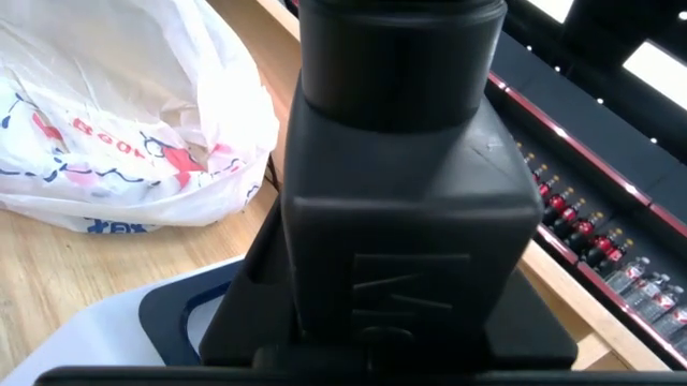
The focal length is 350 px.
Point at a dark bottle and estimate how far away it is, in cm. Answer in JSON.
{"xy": [585, 224], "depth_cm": 172.5}
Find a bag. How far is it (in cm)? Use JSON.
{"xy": [140, 123], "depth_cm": 32.7}
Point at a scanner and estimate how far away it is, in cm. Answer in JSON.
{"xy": [380, 295], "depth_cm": 5.9}
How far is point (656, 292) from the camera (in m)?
1.535
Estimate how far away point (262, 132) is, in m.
0.340
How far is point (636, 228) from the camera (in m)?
1.640
